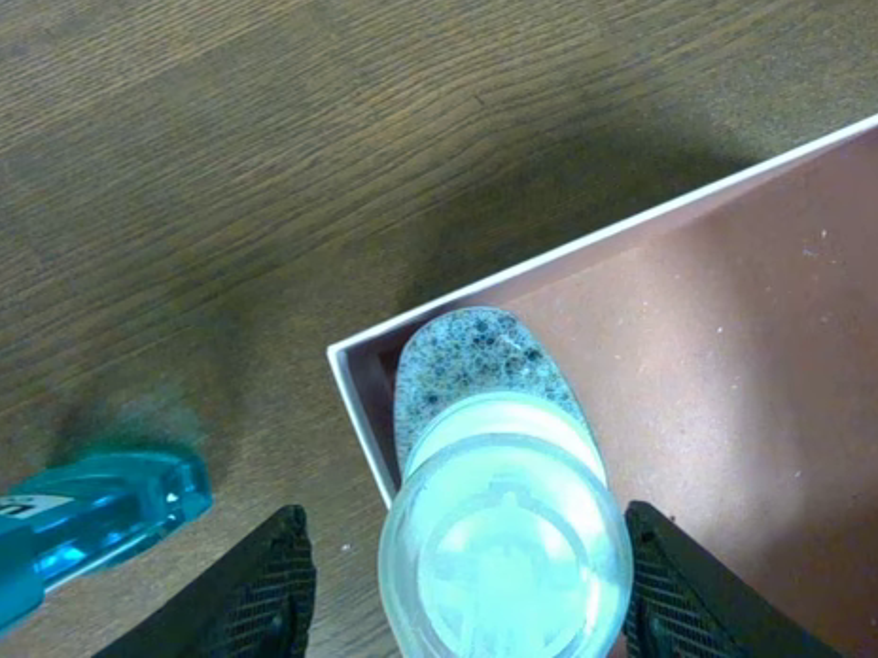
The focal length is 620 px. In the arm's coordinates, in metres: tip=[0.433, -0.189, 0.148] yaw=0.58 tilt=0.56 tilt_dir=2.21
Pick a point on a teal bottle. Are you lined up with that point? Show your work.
Teal bottle: pixel (35, 534)
Where the gripper would land: (464, 536)
Gap right in the picture ~ -0.111 m
Gap up in the picture ~ -0.016 m
Picture right, in the arm's axes = (cos(yaw), sin(yaw)) = (cos(0.58), sin(0.58)) = (0.836, 0.548)
Picture up, in the arm's axes = (-sin(yaw), cos(yaw)) = (-0.548, 0.836)
Move = gap right * picture right + gap up * picture up = -0.111 * (0.836, 0.548) + (-0.016) * (-0.548, 0.836) = (-0.084, -0.074) m
Goal = tip + move = (0.433, -0.189) + (-0.084, -0.074) = (0.349, -0.263) m
Length of the move = sqrt((-0.084)**2 + (-0.074)**2) = 0.112 m
Lined up (within 0.02 m)? 0.112 >= 0.02, so no
